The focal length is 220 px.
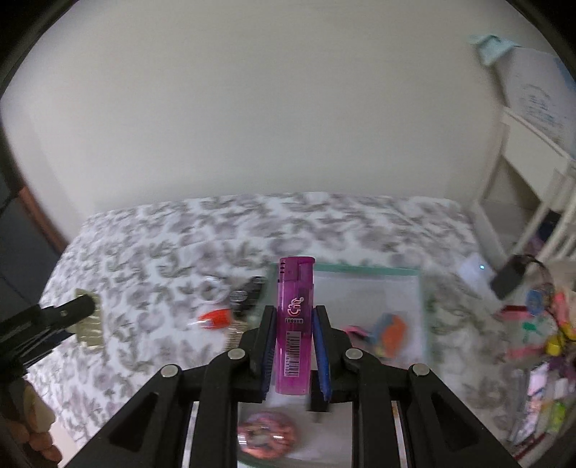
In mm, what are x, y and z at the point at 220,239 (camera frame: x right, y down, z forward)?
(-144, -29, 429)

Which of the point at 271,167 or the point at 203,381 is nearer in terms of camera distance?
the point at 203,381

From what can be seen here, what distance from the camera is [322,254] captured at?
1.247 ft

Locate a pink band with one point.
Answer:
(355, 329)

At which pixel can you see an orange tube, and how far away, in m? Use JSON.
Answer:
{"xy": [214, 319], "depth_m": 0.302}

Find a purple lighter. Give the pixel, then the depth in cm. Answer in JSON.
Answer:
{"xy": [293, 324], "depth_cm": 11.4}

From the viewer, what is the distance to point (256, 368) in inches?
2.74

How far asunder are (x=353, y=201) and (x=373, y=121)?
17.9 cm

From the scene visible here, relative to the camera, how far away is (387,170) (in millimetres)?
427

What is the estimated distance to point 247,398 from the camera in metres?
0.06

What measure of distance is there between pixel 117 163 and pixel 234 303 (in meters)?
0.58

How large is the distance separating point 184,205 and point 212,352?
39.2 cm

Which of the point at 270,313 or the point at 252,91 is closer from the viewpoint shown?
the point at 270,313

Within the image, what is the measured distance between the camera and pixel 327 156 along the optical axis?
0.43 meters

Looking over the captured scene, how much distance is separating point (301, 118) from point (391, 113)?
0.587 ft

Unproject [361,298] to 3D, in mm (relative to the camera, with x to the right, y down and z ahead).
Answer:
(105, 67, 318)

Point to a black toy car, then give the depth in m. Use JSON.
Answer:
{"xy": [248, 292], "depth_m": 0.321}

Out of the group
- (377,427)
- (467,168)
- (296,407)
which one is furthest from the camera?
(467,168)

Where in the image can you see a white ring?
[212,290]

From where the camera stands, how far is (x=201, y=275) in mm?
380

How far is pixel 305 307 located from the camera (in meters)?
0.12

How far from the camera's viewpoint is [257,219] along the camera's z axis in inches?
17.81

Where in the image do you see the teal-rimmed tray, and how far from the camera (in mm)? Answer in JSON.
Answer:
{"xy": [364, 269], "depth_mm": 322}
